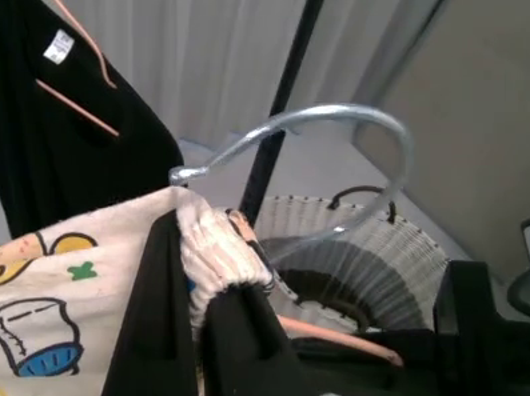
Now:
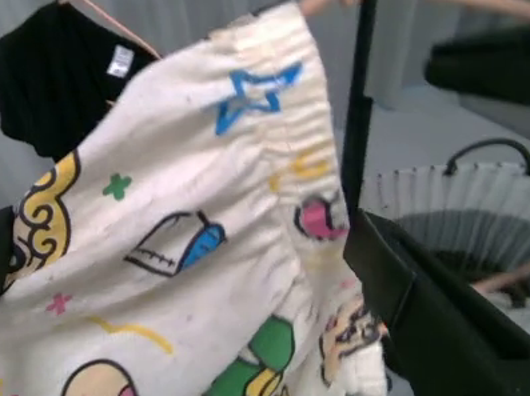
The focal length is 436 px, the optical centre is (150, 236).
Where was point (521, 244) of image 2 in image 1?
[373, 277]
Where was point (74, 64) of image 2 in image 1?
[9, 35]
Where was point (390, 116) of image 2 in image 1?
[297, 140]
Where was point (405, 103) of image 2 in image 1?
[311, 131]
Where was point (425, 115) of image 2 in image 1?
[323, 146]
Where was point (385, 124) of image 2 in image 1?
[289, 147]
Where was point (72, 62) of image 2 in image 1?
[8, 32]
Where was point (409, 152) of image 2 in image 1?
[304, 177]
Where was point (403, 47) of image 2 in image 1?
[318, 80]
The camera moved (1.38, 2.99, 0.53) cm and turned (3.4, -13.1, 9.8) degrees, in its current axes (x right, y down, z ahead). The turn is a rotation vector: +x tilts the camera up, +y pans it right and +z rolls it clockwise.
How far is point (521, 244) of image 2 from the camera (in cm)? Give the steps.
In image 1: (373, 277)
Lens distortion: small
With the camera's turn undone = (373, 277) rotated by (-3.4, 13.1, -9.8) degrees = (527, 257)
Disparity in y = 257 - 244 = 13 px
Pixels from centre = 257 - 236 = 21 px
Depth = (focal length * move down - pixels from centre * move ahead) / disparity = (436 * 2.99 - 21 * 0.53) / 13 = (1303.64 - 11.13) / 13 = 1292.51 / 13 = 99.4 cm
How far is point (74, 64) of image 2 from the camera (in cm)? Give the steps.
In image 1: (9, 35)
Lens distortion: small
With the camera's turn undone = (9, 35) rotated by (-3.4, 13.1, -9.8) degrees = (88, 92)
Disparity in y = 92 - 64 = 28 px
Pixels from centre = 92 - 236 = -144 px
Depth = (focal length * move down - pixels from centre * move ahead) / disparity = (436 * 2.99 - (-144) * 0.53) / 28 = (1303.64 - (-76.32)) / 28 = 1379.96 / 28 = 49.3 cm
